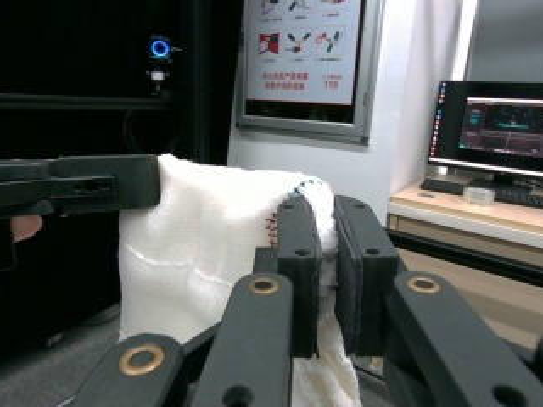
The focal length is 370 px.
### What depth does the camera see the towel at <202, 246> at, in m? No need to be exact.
That's 0.17 m.

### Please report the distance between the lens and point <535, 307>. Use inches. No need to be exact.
Around 44 in.

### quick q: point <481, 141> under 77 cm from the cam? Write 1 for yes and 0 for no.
0

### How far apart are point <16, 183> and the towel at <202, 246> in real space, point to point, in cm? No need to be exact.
It's about 8 cm.

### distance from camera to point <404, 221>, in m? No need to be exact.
Looks like 1.31 m.

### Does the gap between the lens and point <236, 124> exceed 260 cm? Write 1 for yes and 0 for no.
0

